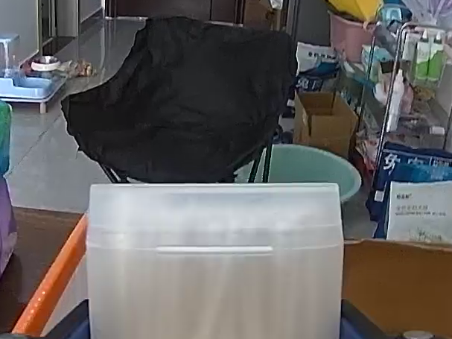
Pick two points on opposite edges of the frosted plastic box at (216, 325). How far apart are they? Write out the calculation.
Real size ≈ 5.4 cm
Edge pixels: (89, 325), (339, 325)
Size in the image = 339 - 89 = 250 px
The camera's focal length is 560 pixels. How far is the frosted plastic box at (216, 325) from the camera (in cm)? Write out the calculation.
Depth = focal length · real size / size in the image = 560 · 5.4 / 250 = 12.1 cm
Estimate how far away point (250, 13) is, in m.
3.933
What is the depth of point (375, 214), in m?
1.699
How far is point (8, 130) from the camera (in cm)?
32.4
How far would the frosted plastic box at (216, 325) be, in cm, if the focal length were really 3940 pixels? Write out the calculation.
Depth = focal length · real size / size in the image = 3940 · 5.4 / 250 = 85.1 cm
